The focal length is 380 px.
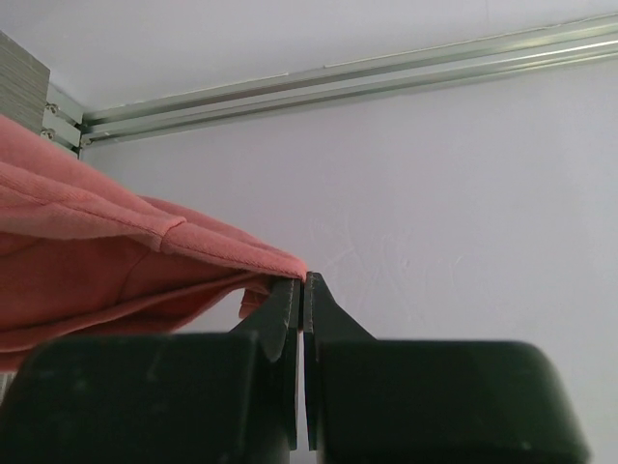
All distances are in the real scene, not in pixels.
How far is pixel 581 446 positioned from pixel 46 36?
45.5 centimetres

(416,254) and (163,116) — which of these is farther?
(163,116)

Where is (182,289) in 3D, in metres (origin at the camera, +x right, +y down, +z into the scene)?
(-0.052, 0.023, 0.153)

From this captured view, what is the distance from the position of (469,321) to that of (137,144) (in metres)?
0.424

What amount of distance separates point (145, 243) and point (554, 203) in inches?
14.45

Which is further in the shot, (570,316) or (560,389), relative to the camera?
(570,316)

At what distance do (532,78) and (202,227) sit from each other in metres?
0.405

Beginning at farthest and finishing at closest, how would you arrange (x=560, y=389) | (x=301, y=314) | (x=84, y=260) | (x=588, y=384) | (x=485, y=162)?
(x=485, y=162) > (x=588, y=384) > (x=84, y=260) > (x=301, y=314) > (x=560, y=389)

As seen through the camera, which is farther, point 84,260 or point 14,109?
point 14,109

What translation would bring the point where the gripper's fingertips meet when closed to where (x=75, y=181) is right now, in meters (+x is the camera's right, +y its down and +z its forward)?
(-0.093, -0.039, 0.004)

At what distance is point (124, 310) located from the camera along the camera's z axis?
155 mm

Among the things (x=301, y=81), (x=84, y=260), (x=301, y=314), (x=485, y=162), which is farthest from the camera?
(x=301, y=81)

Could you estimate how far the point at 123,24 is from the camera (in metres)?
0.339

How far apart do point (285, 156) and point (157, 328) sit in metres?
0.297

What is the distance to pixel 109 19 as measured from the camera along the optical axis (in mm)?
332

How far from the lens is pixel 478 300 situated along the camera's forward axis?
34.9 centimetres

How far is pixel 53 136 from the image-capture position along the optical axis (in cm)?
39.9

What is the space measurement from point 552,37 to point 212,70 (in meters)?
0.350

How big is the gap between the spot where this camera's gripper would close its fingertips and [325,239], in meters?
0.243

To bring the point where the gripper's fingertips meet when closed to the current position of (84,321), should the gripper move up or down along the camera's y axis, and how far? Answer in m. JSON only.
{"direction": "down", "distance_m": 0.019}

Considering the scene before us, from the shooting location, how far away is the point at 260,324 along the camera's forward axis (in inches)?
3.51

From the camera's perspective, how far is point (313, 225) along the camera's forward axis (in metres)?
0.398

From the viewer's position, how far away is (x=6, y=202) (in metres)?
0.143

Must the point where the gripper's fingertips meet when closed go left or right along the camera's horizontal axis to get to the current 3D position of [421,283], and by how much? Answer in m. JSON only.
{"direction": "right", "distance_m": 0.109}

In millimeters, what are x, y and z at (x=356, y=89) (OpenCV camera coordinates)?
(51, -155, 412)

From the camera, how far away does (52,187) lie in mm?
146

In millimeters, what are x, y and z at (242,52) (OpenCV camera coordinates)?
(-69, -182, 383)
